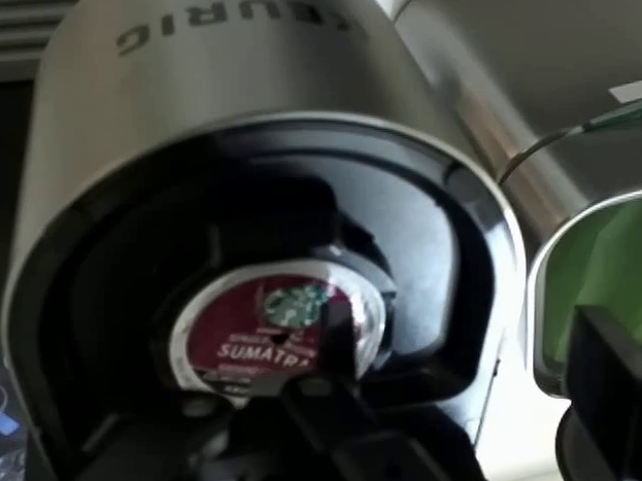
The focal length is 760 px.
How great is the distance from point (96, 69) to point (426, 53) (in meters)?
0.267

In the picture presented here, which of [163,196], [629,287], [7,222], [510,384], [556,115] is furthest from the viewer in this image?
[510,384]

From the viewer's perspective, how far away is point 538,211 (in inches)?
11.67

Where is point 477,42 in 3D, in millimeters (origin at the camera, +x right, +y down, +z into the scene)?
(79, -99, 383)

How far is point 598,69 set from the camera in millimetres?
346

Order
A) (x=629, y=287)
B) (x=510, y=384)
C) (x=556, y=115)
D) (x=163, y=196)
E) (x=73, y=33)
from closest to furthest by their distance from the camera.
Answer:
(x=163, y=196) → (x=73, y=33) → (x=556, y=115) → (x=629, y=287) → (x=510, y=384)

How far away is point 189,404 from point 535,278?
209mm

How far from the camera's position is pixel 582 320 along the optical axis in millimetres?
159

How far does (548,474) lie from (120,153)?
773mm

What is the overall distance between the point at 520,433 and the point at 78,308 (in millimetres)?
664

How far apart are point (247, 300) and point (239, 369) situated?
0.021m

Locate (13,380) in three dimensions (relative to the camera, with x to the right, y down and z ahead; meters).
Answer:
(-0.067, 0.031, 0.164)

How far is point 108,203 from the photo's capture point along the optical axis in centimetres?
14.2

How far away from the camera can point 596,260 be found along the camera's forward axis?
0.381 meters

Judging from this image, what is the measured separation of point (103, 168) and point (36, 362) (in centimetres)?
5.1

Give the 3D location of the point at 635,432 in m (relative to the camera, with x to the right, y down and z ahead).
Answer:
(0.056, 0.034, 0.133)

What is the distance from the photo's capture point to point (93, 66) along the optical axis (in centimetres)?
17.0

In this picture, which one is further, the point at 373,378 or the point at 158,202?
the point at 373,378

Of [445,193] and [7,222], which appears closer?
[445,193]

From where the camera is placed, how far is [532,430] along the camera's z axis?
75.2 cm

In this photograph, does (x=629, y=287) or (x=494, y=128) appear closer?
(x=494, y=128)

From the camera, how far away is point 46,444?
181 mm

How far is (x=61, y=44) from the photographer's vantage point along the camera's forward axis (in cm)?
19.4
